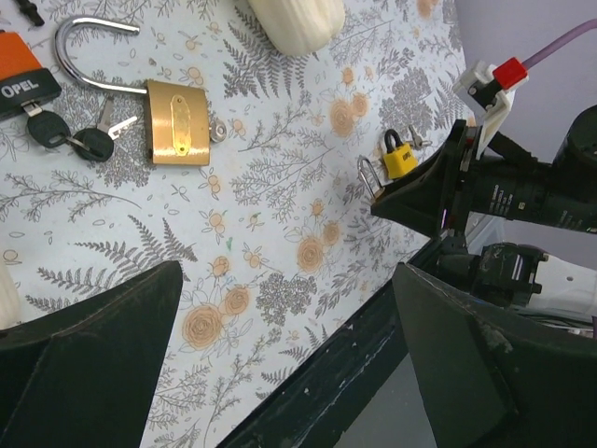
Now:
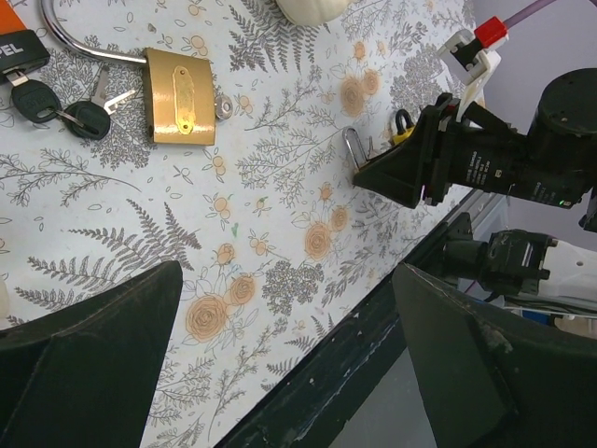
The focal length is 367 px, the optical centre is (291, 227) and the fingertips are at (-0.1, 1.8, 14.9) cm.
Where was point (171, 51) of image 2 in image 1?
[169, 82]
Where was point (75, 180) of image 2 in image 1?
[81, 198]
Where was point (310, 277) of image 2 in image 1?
[303, 289]
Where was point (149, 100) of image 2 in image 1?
[149, 126]
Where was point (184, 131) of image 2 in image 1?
[181, 153]
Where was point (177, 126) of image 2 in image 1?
[174, 149]
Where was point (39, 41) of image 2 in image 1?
[52, 77]
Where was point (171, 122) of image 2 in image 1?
[169, 145]
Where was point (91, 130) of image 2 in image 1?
[97, 153]
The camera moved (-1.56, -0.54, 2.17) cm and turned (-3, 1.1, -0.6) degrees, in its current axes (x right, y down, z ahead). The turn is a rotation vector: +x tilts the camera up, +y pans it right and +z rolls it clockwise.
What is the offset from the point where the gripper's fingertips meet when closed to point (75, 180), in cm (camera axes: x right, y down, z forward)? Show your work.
Same point in image 1: (81, 198)
Lens distortion: small
Corrected for the turn = (81, 198) rotated by (3, -1.1, 0.6) degrees = (71, 176)
Parallax in x = 71 - 75 = -4 px, too small to triangulate
Depth by eye ≈ 24.2 cm
Right of the camera ≈ -14.4 cm
Down from the camera ≈ -3.1 cm
Offset = (right, down, depth) - fingertips = (-14.4, -3.1, 24.2) - (-0.1, 1.8, 14.9) = (-14.3, -4.9, 9.3) cm
Between the fingers? no
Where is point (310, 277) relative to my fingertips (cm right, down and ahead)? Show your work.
Same point in image 1: (303, 289)
Lens distortion: small
Corrected for the turn = (303, 289) rotated by (3, -1.1, 0.6) degrees = (295, 269)
Parallax in x = 295 - 310 = -15 px
Pixels from centre = 295 - 291 = 4 px
Depth = (focal length · move right - pixels from centre · move ahead) / parallax = (367 · (-1.56) - 4 · 2.17) / (-15) = (-572.52 - 8.68) / (-15) = -581.2 / (-15) = 38.7 cm
Right of the camera = (x - centre x) · depth / focal length = (310 - 291) · 38.7 / 367 = 2.0 cm
Down from the camera = (y - centre y) · depth / focal length = (277 - 227) · 38.7 / 367 = 5.3 cm
Offset = (right, down, depth) - fingertips = (2.0, 5.3, 38.7) - (-0.1, 1.8, 14.9) = (2.1, 3.5, 23.8) cm
Between the fingers? no
